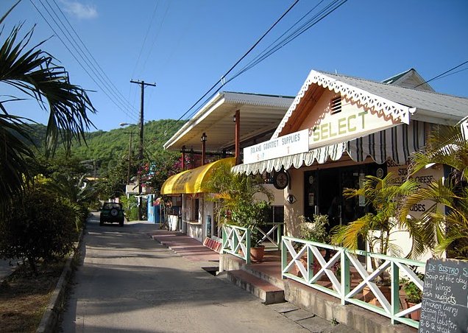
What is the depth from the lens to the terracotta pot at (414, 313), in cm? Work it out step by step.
Opposite edges: (405, 299), (418, 320)
Physical size across the line of sight ≈ 30.2 cm
Size in the image = √((418 − 405)² + (320 − 299)²) = 25 px
Focal length ≈ 400 px
Depth = focal length × physical size / size in the image = 400 × 30.2 / 25 = 483.2 cm
